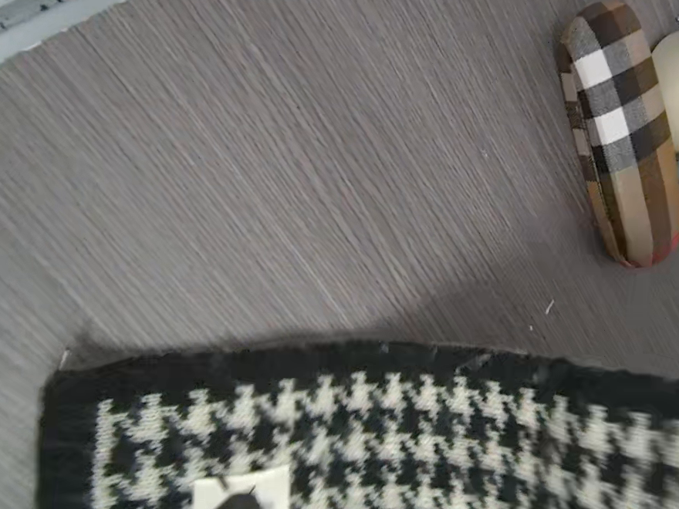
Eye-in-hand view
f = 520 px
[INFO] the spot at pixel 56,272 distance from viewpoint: 25.4 centimetres.
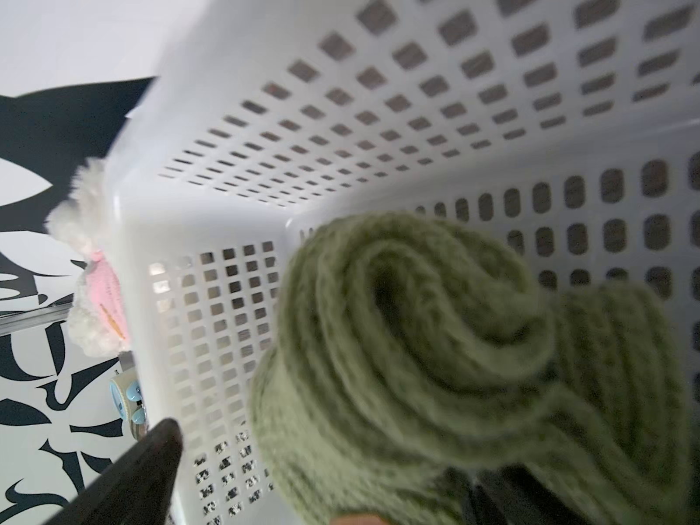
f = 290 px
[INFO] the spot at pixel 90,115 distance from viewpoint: 20.5 centimetres.
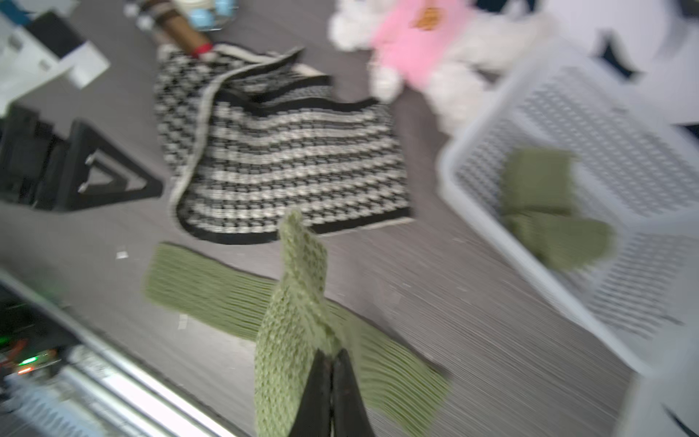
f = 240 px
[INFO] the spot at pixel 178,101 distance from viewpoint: 38.6 centimetres.
